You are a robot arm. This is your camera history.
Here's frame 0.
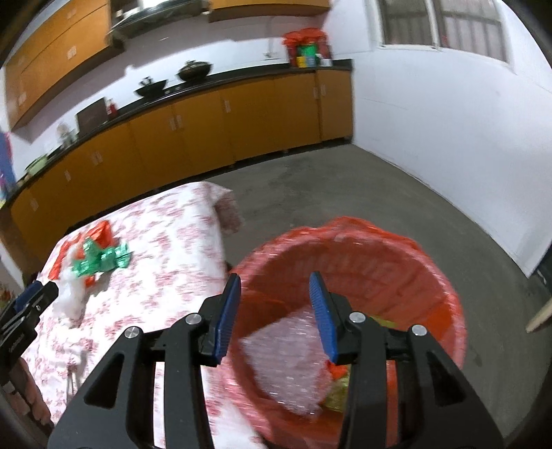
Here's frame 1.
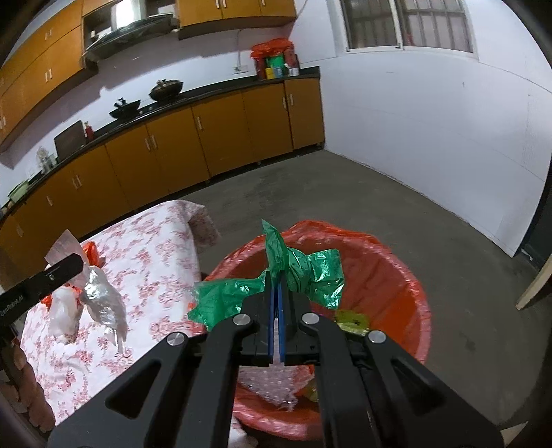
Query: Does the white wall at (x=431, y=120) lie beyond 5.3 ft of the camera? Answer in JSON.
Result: {"result": false}
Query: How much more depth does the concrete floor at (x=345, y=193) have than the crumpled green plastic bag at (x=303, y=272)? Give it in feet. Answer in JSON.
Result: {"result_ft": 4.0}
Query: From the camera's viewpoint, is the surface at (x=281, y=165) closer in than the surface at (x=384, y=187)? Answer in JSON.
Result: {"result": false}
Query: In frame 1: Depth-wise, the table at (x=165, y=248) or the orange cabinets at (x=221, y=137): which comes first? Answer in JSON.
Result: {"result": "table"}
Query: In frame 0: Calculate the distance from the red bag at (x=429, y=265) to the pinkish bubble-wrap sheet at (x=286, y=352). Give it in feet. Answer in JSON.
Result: {"result_ft": 0.7}
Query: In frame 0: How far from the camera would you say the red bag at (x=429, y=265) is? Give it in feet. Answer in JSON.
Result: {"result_ft": 0.7}
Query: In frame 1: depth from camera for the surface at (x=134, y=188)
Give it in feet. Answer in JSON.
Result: {"result_ft": 4.7}
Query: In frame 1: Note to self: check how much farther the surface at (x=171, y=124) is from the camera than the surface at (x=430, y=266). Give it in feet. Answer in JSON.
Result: {"result_ft": 1.9}
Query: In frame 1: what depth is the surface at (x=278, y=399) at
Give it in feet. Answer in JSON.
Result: {"result_ft": 0.6}
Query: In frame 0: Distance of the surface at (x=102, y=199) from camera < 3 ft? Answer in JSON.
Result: {"result": false}
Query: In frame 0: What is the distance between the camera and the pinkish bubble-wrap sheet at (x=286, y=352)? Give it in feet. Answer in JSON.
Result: {"result_ft": 0.8}
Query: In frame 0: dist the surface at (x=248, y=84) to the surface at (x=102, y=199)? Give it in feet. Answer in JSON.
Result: {"result_ft": 5.1}
